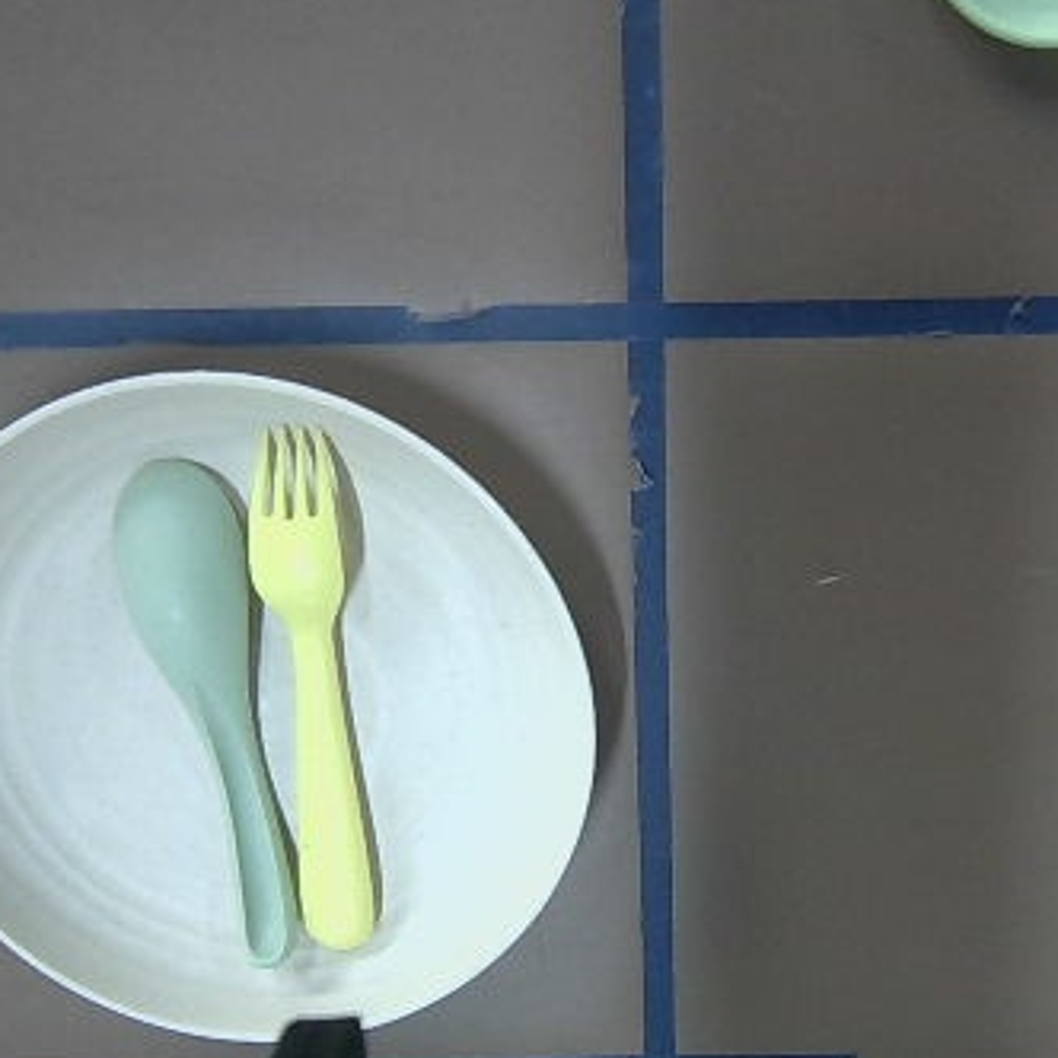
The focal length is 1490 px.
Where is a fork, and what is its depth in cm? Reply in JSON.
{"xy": [291, 514], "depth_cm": 40.2}
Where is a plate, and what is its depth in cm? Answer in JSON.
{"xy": [52, 772], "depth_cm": 43.5}
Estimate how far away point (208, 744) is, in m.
0.427
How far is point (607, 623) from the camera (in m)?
0.429
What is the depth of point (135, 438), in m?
0.401
